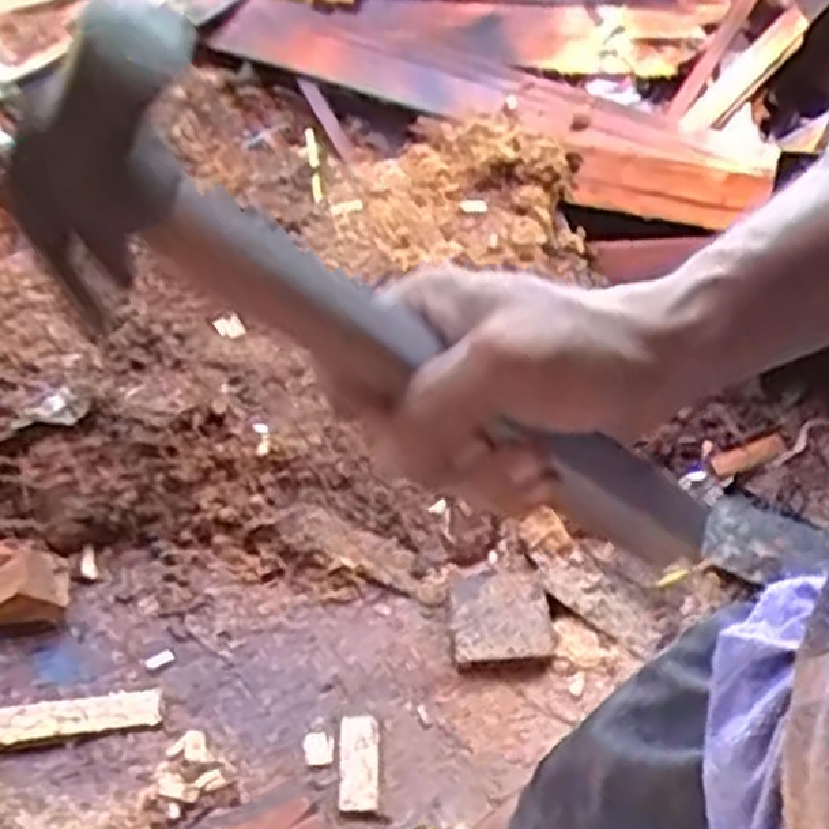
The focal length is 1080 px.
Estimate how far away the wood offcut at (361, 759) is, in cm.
127.8
